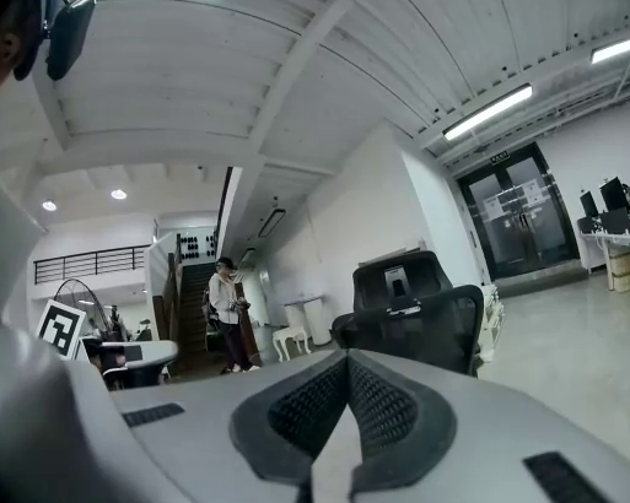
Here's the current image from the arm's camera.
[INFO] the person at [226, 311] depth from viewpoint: 230.3 centimeters.
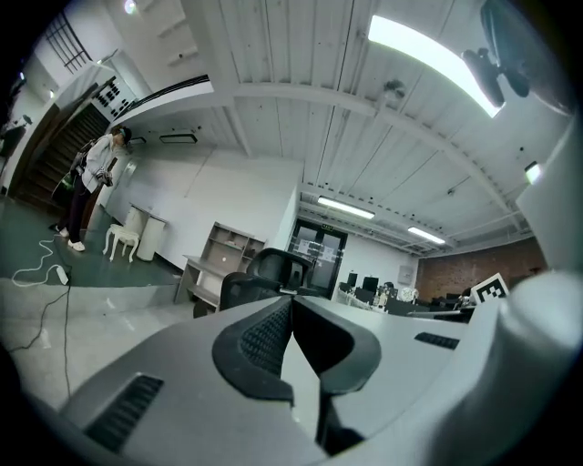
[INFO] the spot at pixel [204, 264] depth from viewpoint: 157.1 centimeters.
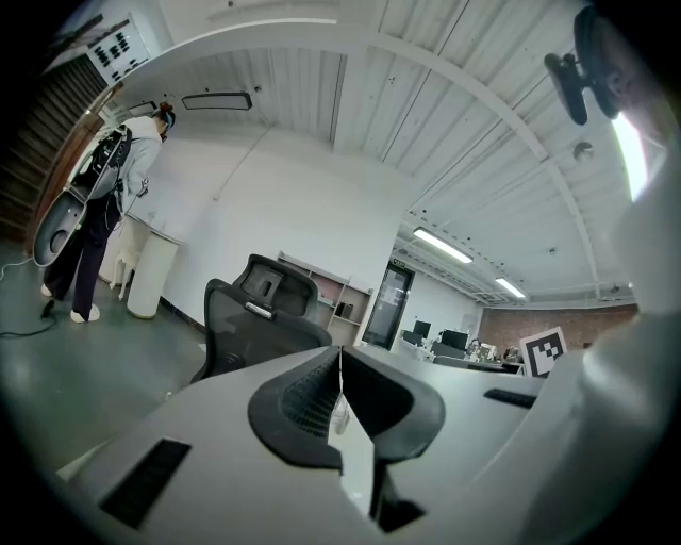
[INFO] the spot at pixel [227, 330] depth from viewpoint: 55.4 centimeters.
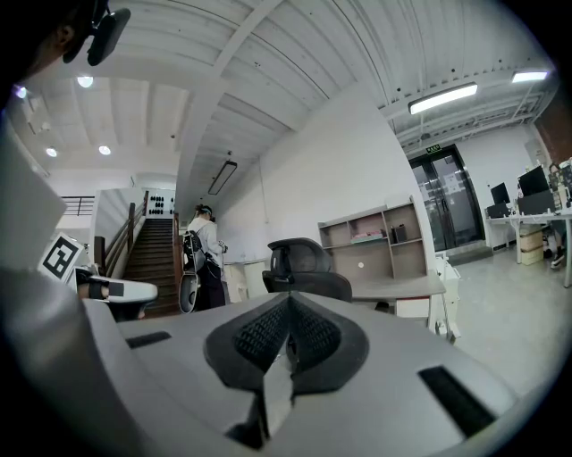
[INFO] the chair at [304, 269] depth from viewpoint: 54.4 centimeters.
